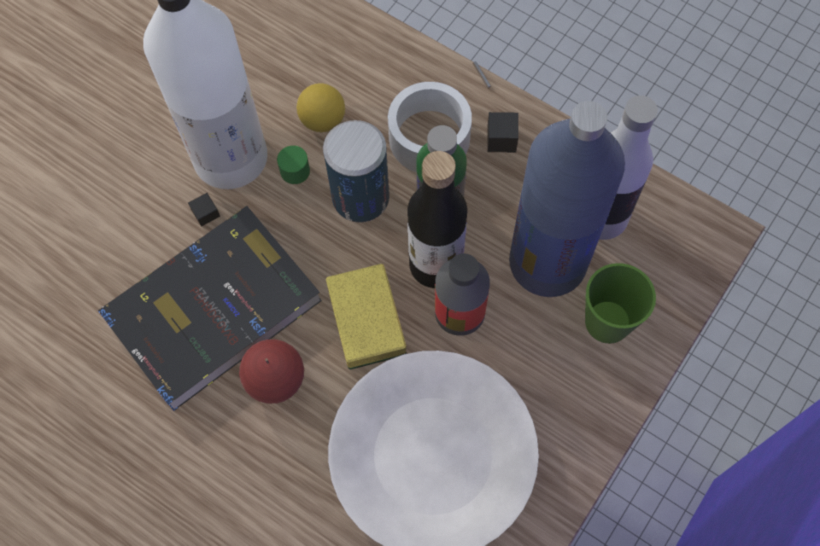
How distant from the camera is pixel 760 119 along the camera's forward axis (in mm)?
2298

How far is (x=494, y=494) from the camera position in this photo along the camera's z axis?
1.056 metres

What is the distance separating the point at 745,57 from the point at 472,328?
1.524m

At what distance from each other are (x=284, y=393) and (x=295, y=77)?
41.1 cm

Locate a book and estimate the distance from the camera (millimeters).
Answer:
(209, 306), 1119 millimeters

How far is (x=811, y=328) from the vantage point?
2.111 metres

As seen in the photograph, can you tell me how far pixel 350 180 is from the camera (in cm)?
108.5

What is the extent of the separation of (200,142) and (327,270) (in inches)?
7.74

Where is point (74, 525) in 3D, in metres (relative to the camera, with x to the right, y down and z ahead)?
(-0.342, 0.257, 1.058)

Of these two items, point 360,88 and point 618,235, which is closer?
point 618,235

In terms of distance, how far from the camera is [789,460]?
4.606 ft

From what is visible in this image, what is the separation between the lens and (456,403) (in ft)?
3.602

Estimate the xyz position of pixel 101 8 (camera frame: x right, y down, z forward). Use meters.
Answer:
(-0.387, -0.331, 1.301)

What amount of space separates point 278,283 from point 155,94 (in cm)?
30.7

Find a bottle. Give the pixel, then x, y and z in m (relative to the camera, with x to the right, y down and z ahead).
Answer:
(461, 295), at (0.052, 0.023, 1.040)

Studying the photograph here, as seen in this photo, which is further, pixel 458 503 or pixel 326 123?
pixel 326 123

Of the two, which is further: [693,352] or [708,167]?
[708,167]

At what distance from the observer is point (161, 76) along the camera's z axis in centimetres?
100.1

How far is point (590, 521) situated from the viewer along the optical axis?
1.968m
